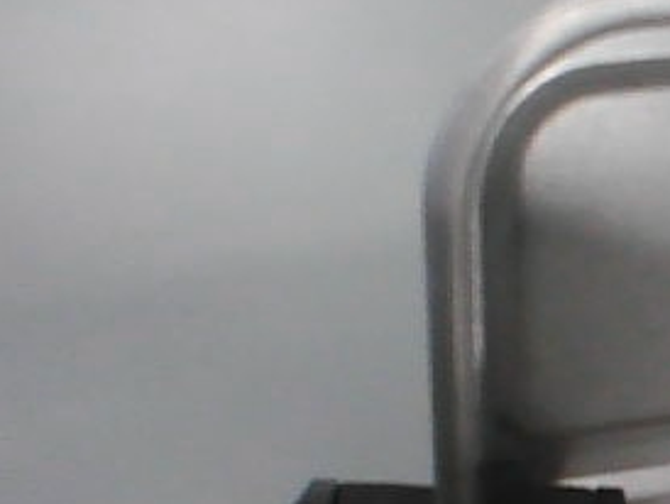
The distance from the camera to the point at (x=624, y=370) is 13.7 centimetres.
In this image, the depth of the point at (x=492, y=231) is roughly 12.9 centimetres.
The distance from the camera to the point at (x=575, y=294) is 13.3 centimetres.
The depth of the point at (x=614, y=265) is 13.3 centimetres.
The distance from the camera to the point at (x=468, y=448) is 11.6 centimetres.
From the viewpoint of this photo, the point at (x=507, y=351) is 13.2 centimetres away.
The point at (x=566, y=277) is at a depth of 13.2 centimetres.
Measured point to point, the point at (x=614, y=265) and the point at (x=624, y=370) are 1.3 centimetres apart.
